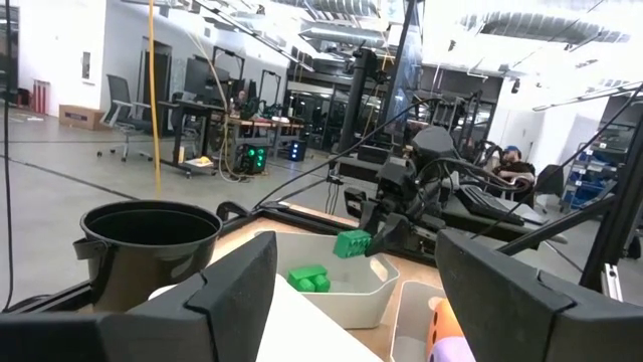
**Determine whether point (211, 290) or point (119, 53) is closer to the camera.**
Looks like point (211, 290).

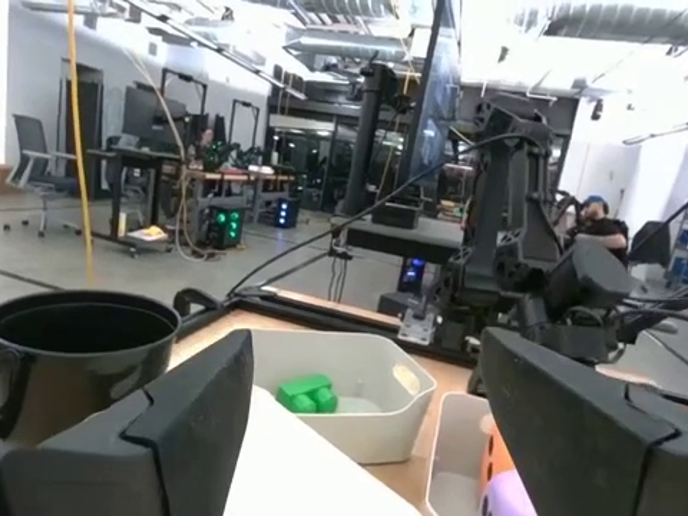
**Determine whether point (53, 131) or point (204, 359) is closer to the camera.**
Looks like point (204, 359).

